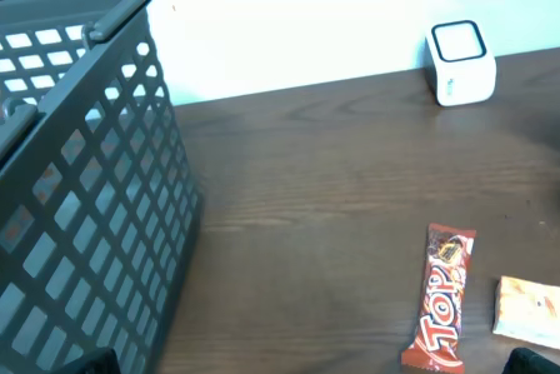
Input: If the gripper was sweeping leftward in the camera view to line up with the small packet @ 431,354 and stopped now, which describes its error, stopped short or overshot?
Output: overshot
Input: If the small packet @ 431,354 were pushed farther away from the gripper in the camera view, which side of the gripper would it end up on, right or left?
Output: right
